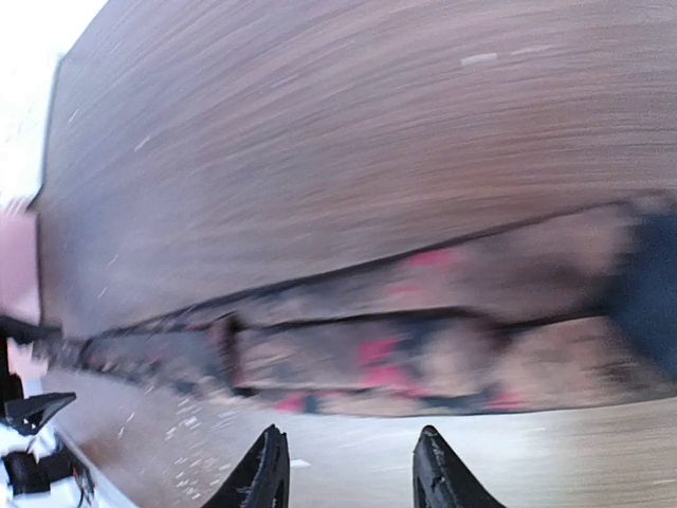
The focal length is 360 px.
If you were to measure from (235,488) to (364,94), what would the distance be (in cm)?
16.3

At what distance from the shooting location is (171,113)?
241mm

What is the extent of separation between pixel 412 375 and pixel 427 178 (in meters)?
0.08

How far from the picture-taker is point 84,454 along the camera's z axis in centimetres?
42.6

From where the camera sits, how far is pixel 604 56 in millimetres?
106

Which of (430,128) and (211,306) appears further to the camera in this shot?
(211,306)

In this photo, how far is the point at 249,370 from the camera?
18.7 cm

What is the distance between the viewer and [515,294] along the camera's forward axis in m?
0.13

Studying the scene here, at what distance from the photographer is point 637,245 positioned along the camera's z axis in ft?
0.34

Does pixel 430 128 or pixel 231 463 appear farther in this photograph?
pixel 231 463

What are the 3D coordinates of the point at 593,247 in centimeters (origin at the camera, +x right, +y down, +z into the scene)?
(9.5, -0.2, 11.4)

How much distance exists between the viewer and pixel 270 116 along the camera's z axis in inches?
7.50

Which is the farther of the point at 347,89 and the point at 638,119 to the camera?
the point at 347,89

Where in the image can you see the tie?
(423, 339)

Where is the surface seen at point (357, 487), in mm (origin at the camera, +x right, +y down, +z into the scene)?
(7, 129, 168)

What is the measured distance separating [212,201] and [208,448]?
0.596 ft

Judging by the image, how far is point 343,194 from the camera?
0.552 ft

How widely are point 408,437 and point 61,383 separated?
595 millimetres
